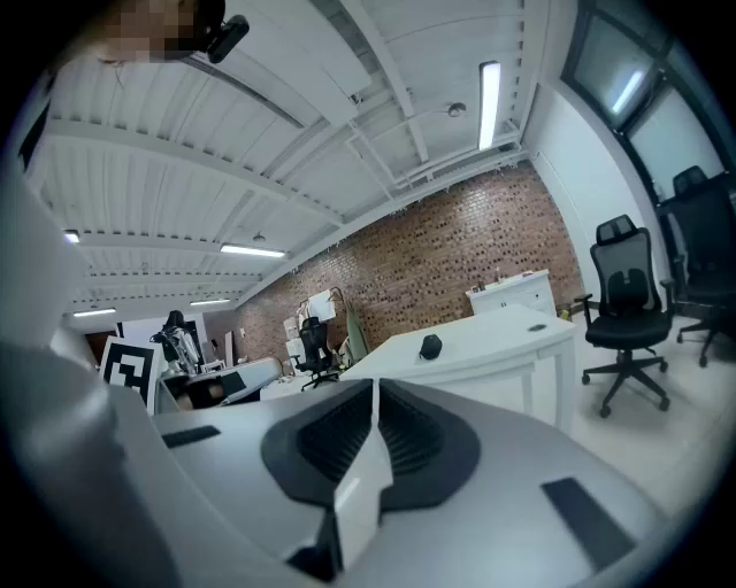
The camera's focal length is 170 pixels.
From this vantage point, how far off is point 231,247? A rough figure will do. 83 in.
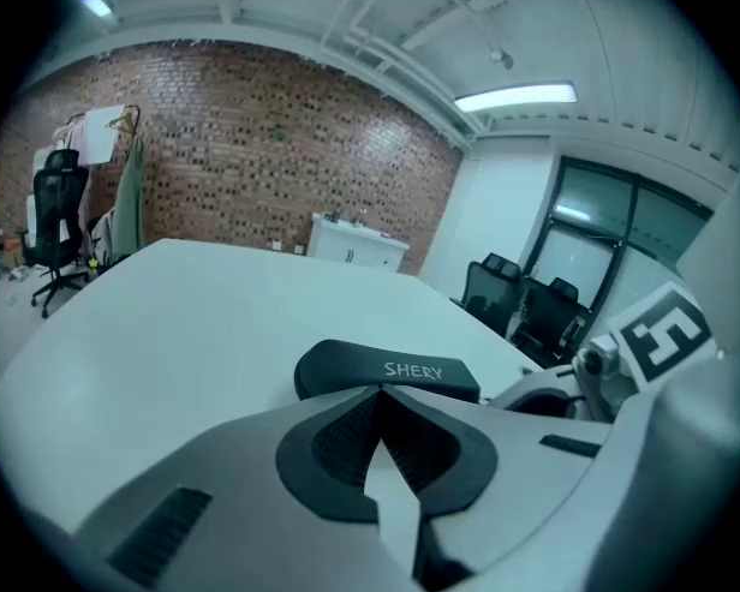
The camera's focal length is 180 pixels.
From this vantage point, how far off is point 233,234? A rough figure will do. 61 in.
